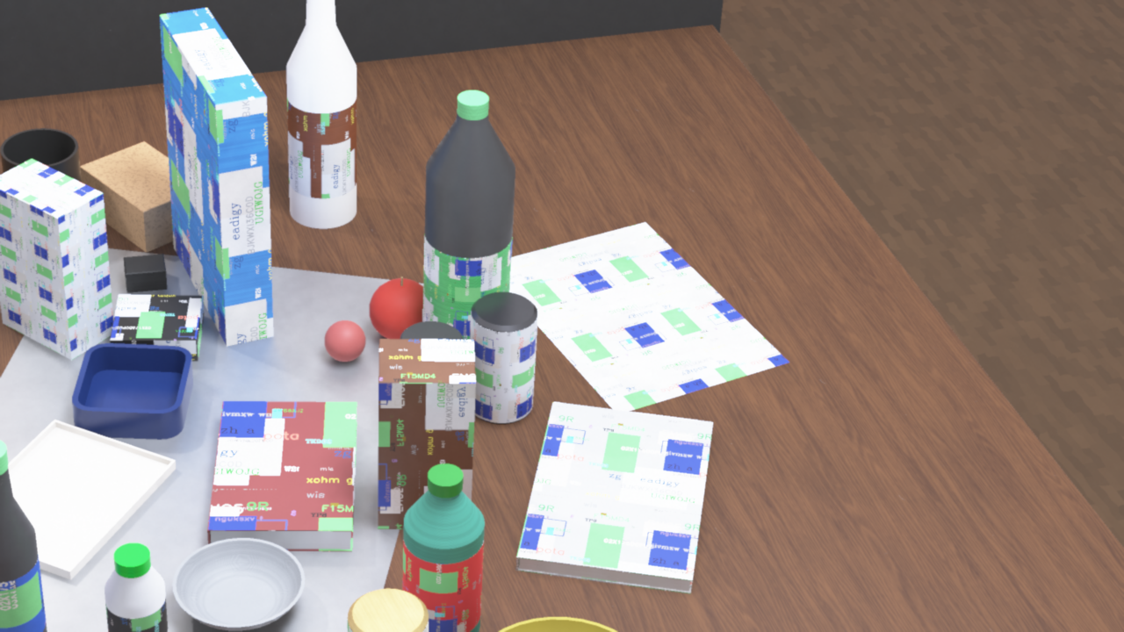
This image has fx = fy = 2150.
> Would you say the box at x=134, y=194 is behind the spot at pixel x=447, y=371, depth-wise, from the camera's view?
Yes.
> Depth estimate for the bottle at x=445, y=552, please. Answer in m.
Roughly 1.82 meters from the viewpoint.
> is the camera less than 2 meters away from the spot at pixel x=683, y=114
No.
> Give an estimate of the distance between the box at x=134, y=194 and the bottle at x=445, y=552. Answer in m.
0.74 meters
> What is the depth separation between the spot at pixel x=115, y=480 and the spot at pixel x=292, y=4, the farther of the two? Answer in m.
The gap is 0.62 meters.
